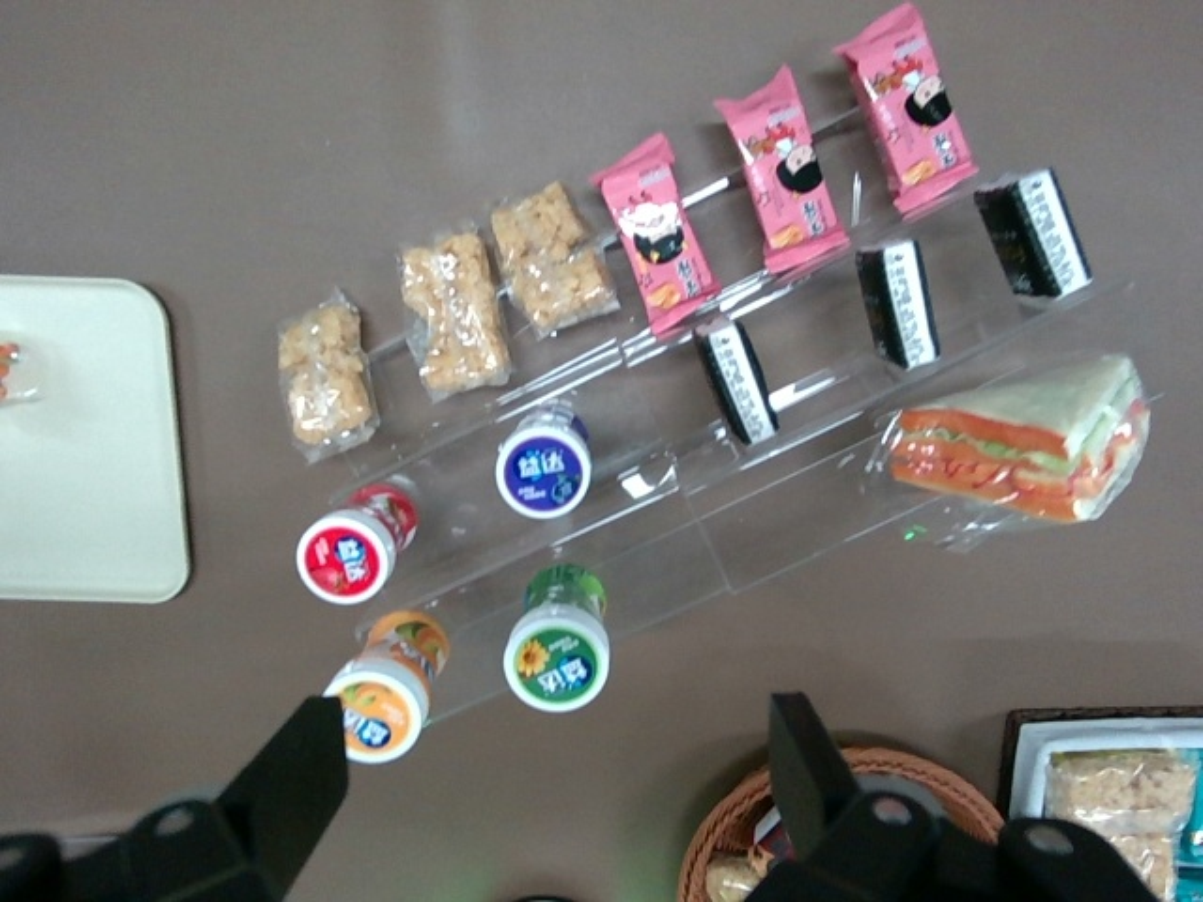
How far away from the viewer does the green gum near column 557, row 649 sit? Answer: ~374 mm.
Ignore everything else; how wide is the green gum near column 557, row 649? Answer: ~52 mm.
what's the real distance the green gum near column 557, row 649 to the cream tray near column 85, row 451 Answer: ~465 mm.
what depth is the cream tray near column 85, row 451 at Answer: ~586 mm.
